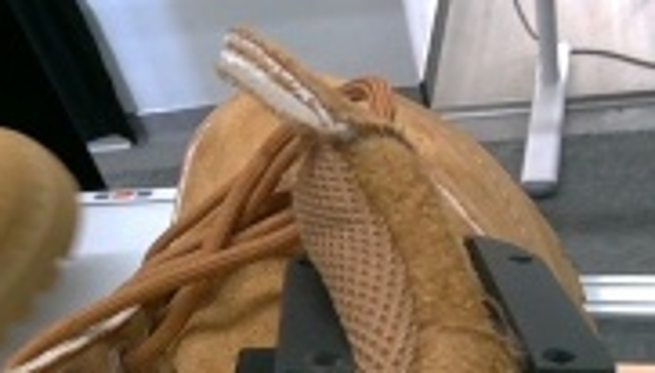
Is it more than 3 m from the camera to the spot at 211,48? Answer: no
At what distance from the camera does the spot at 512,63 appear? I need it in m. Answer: 1.894
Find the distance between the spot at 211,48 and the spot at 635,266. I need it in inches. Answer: 40.7
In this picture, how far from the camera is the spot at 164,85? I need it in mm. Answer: 1929
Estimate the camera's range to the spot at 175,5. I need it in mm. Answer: 1773
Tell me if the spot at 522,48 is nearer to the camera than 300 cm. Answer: yes
